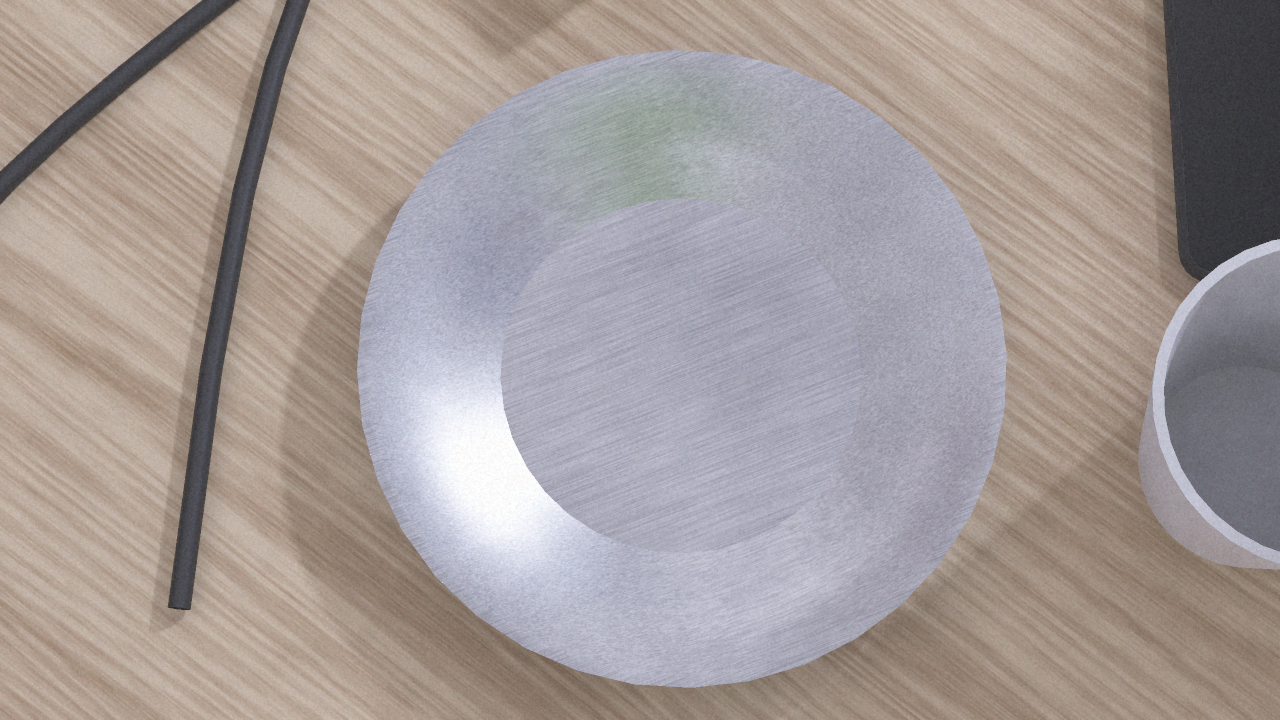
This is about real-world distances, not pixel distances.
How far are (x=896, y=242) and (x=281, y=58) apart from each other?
7.55 inches

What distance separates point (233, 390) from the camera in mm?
830

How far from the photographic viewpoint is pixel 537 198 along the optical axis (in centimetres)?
83.1

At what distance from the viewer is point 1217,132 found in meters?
0.84

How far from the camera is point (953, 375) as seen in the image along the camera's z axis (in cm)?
81.4

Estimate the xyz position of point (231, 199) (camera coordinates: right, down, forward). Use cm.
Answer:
(-12.1, -4.8, 83.6)

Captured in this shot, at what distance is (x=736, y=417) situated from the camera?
0.82 meters

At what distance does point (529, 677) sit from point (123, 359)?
0.501ft

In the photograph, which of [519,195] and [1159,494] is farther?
[519,195]

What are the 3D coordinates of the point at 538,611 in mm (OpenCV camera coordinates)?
(-29, 71, 800)

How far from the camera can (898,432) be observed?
818mm

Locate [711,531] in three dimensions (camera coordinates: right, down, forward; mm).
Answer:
(21, 50, 818)

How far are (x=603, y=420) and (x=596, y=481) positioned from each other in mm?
18

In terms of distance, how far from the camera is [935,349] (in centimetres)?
81.8

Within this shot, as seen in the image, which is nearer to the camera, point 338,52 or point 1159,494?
point 1159,494

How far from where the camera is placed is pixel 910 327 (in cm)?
82.3

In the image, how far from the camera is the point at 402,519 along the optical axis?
80.1 cm

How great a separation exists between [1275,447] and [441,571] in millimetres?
245

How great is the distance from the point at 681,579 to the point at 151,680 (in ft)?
0.51

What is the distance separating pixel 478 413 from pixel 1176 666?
21.5 centimetres
